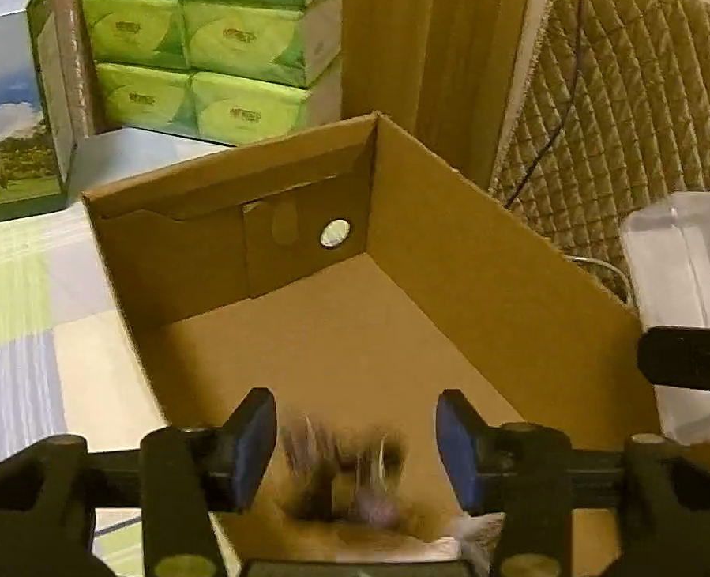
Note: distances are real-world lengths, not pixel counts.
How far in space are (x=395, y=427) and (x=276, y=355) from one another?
3.83 inches

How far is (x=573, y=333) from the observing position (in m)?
0.311

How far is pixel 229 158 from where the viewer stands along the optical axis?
353 millimetres

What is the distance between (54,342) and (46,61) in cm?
24.7

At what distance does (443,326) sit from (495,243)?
102 millimetres

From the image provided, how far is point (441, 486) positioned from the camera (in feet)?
1.117

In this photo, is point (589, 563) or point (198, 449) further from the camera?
point (589, 563)

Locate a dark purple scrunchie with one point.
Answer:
[347, 480]

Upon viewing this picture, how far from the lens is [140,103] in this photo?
592 millimetres

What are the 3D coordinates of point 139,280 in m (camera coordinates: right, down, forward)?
(-0.143, -0.005, 0.375)

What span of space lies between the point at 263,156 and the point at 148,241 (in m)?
0.091

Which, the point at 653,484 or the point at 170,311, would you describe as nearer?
the point at 653,484

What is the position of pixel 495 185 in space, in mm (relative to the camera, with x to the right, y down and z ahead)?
(230, -168, 940)

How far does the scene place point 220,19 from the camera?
0.495 m

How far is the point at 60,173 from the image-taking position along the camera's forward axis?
493 mm

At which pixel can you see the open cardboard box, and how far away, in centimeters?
(501, 262), 34.6 centimeters

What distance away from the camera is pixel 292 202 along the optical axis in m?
0.404

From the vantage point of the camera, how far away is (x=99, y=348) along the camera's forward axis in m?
0.399

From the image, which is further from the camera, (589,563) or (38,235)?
(38,235)
